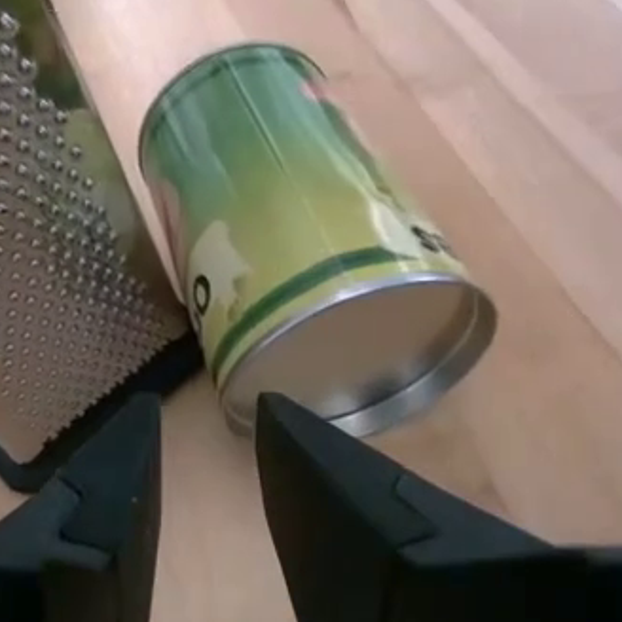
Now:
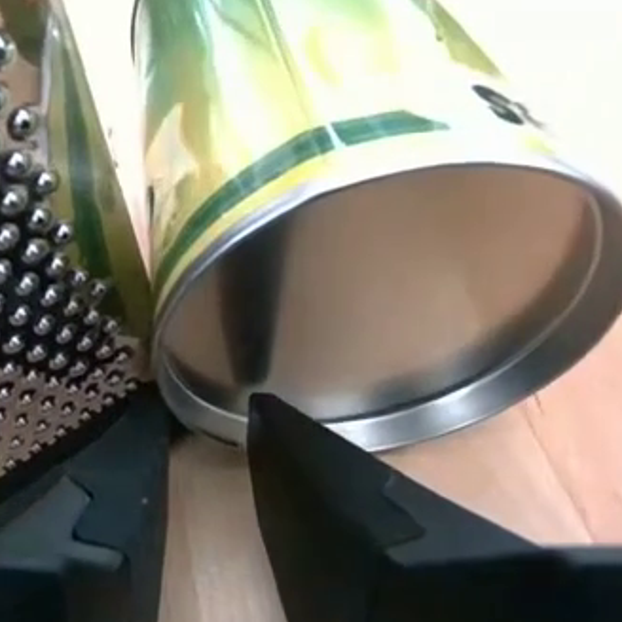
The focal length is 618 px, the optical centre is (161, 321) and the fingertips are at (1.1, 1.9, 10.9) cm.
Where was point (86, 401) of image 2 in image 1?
[140, 353]
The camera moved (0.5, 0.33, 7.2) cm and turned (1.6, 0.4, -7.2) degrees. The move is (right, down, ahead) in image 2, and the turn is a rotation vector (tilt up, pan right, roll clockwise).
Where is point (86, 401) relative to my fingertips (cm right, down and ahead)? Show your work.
Match in image 1: (140, 353)
Lens distortion: small
With the camera's turn undone = (140, 353) rotated by (-1.6, -0.4, 7.2) degrees = (131, 367)
Disparity in x = 131 − 86 = 45 px
Pixels from centre = 131 − 161 = -30 px
Depth = (focal length × move right − pixels from centre × move ahead) ÷ disparity = (618 × 0.5 − (-30) × 7.2) ÷ 45 = (309 − (-216)) ÷ 45 = 525 ÷ 45 = 11.7 cm
Right of the camera = (x − centre x) × depth ÷ focal length = (86 − 161) × 11.7 ÷ 618 = -1.4 cm
Down from the camera = (y − centre y) × depth ÷ focal length = (401 − 321) × 11.7 ÷ 618 = 1.5 cm
Offset = (right, down, depth) − fingertips = (-1.4, 1.5, 11.7) − (1.1, 1.9, 10.9) = (-2.5, -0.4, 0.8) cm
Between the fingers? maybe
